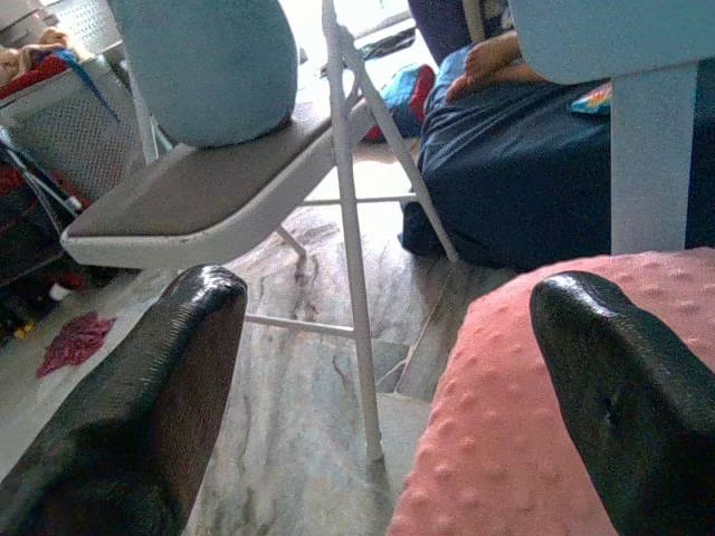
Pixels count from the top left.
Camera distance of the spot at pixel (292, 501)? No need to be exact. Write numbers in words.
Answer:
Sixty-nine centimetres.
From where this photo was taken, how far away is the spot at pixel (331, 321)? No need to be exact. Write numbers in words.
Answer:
Ninety-two centimetres.
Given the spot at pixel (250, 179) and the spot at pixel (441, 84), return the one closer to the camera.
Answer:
The spot at pixel (250, 179).
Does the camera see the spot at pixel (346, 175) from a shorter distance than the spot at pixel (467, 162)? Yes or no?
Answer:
Yes.
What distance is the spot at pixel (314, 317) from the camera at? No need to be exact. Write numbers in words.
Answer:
Ninety-five centimetres.
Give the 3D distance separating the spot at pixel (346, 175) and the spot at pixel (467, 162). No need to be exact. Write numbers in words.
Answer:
Twenty-five centimetres.
